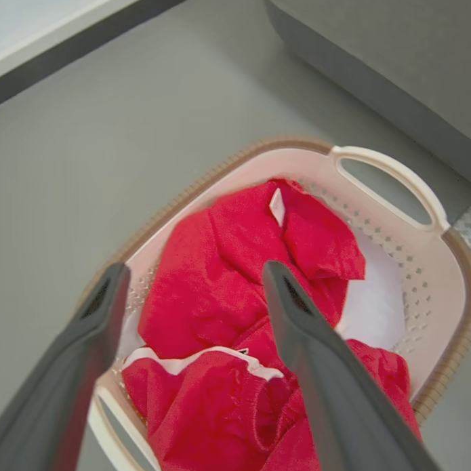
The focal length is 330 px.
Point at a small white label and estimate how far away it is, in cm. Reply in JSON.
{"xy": [278, 208], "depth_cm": 34.1}
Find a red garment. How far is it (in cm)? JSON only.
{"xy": [223, 415], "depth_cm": 23.6}
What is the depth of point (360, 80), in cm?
42.7
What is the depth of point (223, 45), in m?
0.584
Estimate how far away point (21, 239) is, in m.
0.459
